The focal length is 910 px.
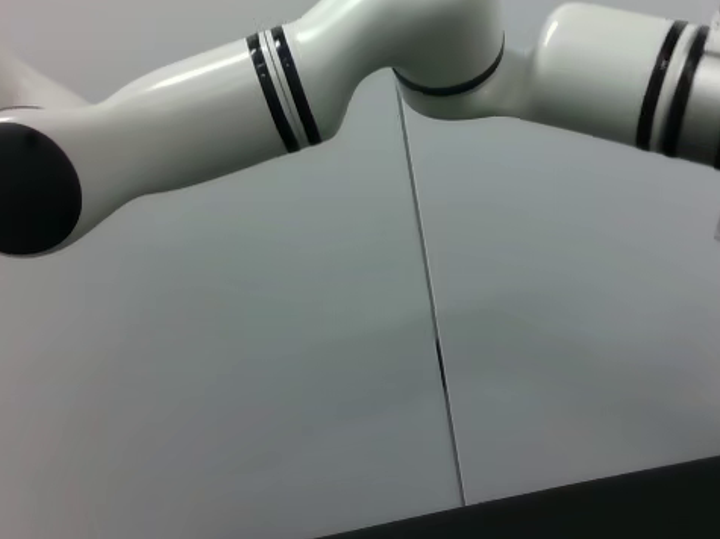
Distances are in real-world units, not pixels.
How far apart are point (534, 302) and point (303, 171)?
0.233 meters

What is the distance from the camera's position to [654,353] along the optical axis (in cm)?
82.5

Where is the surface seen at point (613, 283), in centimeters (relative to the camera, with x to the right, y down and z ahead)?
(22.7, 1.3, 81.4)

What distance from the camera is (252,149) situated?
1.449ft

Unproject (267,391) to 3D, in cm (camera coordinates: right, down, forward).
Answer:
(-8.0, 10.6, 79.8)

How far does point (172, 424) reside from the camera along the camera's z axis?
795 mm

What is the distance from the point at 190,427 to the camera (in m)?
0.797

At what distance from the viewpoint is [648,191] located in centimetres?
80.6

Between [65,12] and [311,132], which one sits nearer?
[311,132]

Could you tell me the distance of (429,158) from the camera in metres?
0.784

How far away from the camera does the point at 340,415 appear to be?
2.646 feet

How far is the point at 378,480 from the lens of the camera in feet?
2.680

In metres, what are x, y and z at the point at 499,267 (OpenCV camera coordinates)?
(0.123, -0.002, 0.802)

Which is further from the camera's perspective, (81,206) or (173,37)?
(173,37)

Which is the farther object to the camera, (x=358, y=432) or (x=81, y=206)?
(x=358, y=432)

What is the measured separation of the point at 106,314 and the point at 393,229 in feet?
0.819

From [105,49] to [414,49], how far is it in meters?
0.405

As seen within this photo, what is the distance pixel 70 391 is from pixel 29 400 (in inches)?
1.31

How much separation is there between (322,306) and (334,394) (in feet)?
0.259

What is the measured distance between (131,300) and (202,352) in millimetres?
73

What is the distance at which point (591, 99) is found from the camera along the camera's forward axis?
0.428 metres
